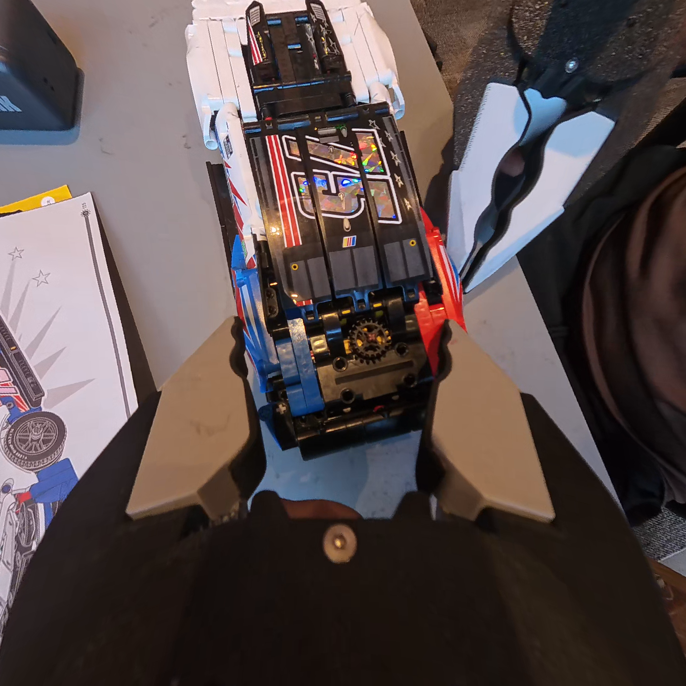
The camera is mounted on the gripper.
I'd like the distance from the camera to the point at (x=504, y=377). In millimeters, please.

92

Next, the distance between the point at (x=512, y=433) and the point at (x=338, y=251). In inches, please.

3.9

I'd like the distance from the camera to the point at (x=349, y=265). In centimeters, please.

13.5

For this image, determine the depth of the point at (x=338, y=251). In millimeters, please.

133

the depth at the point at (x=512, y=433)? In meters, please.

0.074

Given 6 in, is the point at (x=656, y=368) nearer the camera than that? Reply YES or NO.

NO

